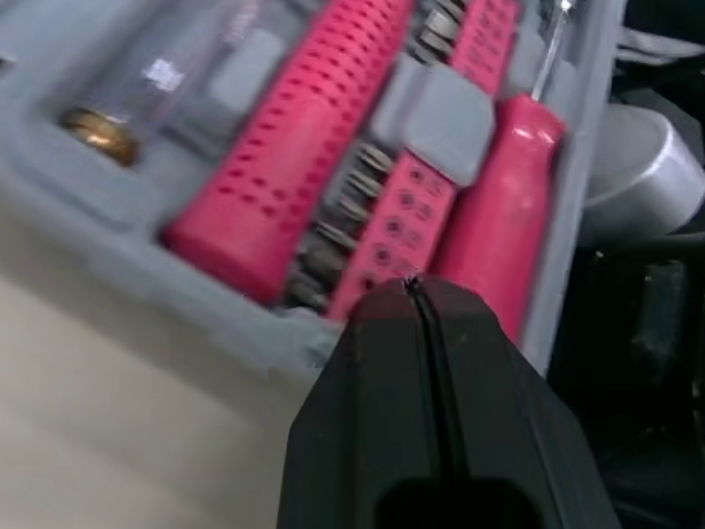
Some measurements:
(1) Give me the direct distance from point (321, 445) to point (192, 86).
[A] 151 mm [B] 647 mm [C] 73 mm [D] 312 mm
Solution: C
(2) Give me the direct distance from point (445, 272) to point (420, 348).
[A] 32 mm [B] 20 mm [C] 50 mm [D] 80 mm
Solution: C
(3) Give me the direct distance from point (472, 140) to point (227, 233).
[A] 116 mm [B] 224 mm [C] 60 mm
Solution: C
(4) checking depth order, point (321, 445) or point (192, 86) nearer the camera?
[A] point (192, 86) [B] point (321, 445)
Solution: B
